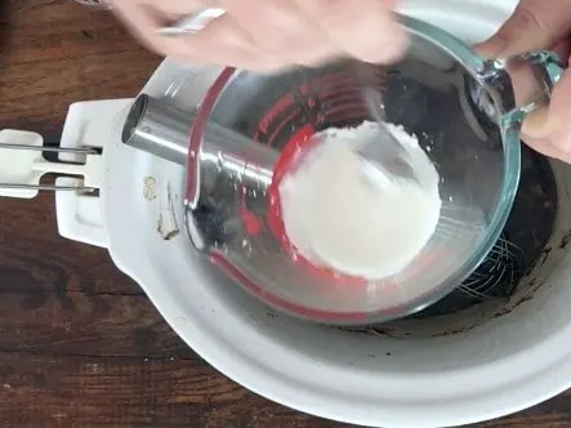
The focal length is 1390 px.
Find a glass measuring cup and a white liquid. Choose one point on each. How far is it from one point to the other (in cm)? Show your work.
Glass measuring cup: pixel (331, 97), depth ≈ 61.7 cm
White liquid: pixel (358, 206), depth ≈ 59.0 cm
Difference in the image plane ≈ 5.0 cm
Depth difference = 61.7 − 59.0 = 2.7 cm
Straight-line distance = √(difference in the image plane² + depth difference²) = √(5.0² + 2.7²) = 5.7 cm
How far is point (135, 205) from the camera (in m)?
0.595
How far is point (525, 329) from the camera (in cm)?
61.7
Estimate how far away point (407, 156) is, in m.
0.615
